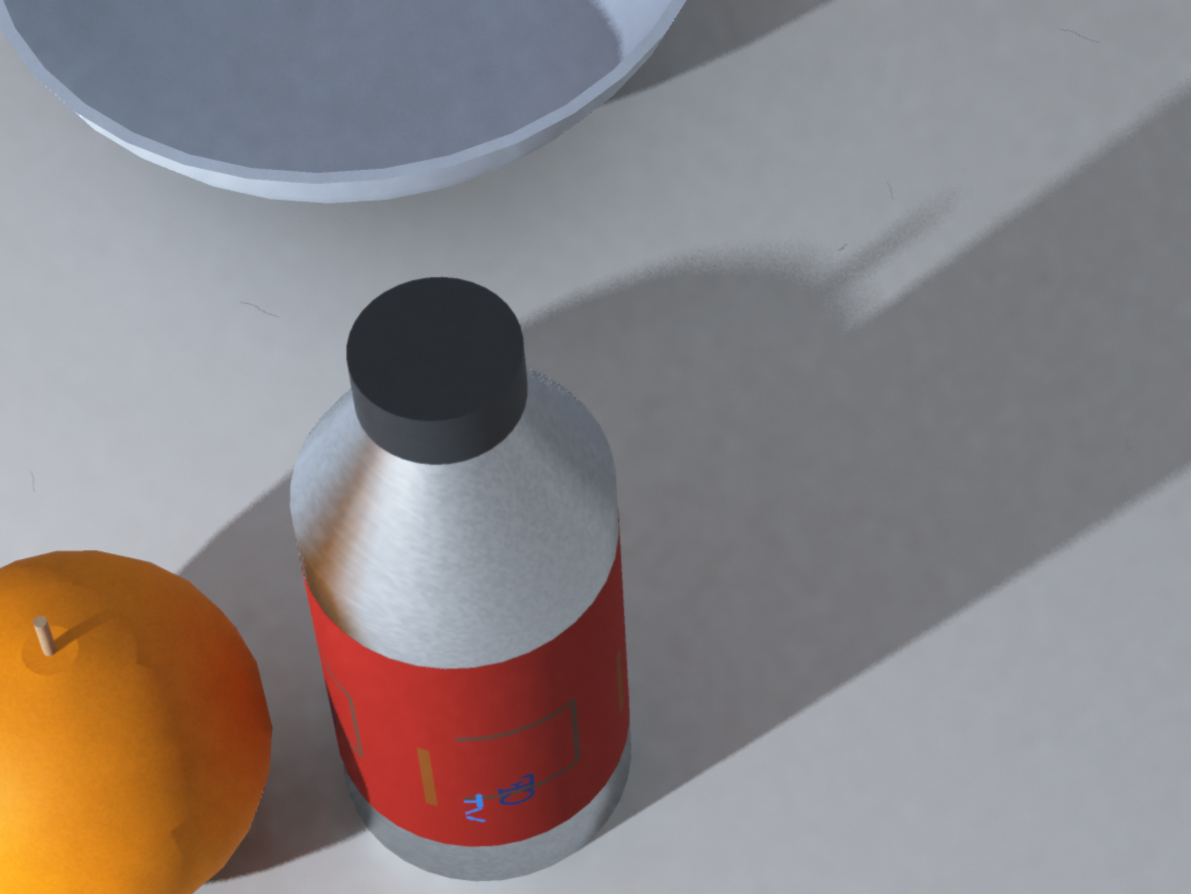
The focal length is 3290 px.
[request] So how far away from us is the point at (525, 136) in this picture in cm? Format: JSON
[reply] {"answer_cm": 70.2}
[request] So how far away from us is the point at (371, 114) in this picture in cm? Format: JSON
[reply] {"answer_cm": 76.0}
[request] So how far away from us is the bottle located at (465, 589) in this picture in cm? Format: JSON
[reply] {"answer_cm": 56.9}
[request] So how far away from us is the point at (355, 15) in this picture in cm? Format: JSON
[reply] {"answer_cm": 77.7}
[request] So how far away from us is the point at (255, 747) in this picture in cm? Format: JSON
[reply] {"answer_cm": 62.4}
